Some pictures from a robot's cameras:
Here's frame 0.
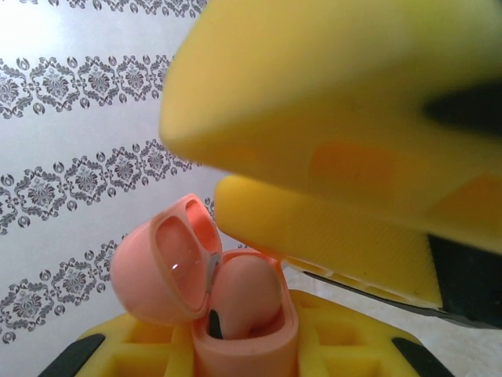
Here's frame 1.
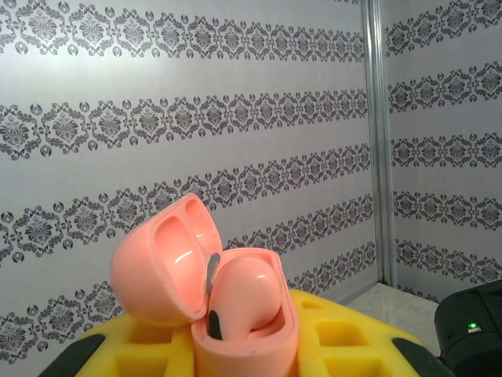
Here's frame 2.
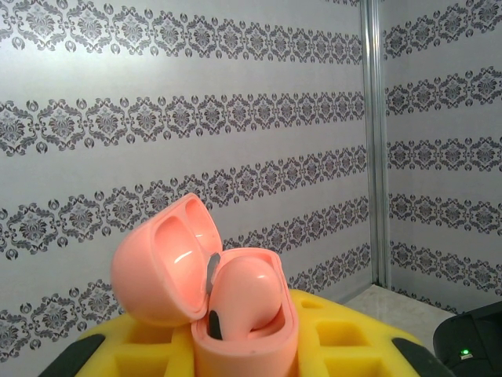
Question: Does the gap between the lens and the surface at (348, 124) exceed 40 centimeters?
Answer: yep

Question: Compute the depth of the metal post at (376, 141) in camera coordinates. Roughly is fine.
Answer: approx. 80 centimeters

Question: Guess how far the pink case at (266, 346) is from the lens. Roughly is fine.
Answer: approx. 5 centimeters

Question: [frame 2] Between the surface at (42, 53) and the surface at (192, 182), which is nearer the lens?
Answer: the surface at (42, 53)

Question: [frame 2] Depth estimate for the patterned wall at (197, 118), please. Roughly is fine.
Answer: approx. 54 centimeters

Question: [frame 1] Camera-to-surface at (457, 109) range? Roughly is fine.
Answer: approx. 65 centimeters

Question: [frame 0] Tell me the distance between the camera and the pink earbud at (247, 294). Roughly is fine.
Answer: approx. 6 centimeters

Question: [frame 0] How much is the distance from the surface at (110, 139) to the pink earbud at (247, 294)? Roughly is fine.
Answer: approx. 47 centimeters

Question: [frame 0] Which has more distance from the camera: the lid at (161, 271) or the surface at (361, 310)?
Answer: the surface at (361, 310)

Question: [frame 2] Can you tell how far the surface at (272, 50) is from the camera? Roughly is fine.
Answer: approx. 62 centimeters

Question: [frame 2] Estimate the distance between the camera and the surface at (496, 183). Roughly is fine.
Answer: approx. 61 centimeters

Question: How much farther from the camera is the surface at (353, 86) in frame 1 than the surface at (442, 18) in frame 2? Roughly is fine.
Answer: 12 centimeters

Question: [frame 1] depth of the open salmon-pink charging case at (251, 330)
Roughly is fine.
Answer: approx. 6 centimeters

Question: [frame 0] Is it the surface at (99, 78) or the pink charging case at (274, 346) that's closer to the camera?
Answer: the pink charging case at (274, 346)

